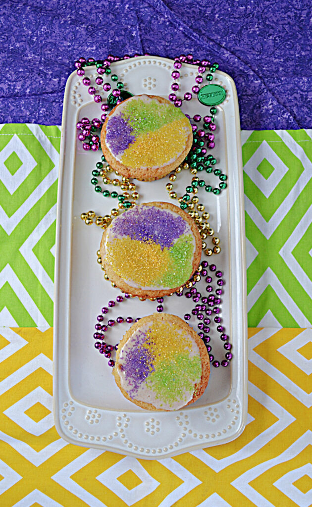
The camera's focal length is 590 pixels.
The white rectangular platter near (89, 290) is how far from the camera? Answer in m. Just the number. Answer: 0.532
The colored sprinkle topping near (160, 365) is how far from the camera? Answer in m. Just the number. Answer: 0.498
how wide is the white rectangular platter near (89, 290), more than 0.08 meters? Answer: yes
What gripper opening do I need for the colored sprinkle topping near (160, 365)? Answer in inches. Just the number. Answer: 2.7
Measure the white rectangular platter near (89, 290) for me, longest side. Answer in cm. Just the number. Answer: 35.4
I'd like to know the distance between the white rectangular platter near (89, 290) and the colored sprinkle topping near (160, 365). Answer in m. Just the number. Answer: 0.094
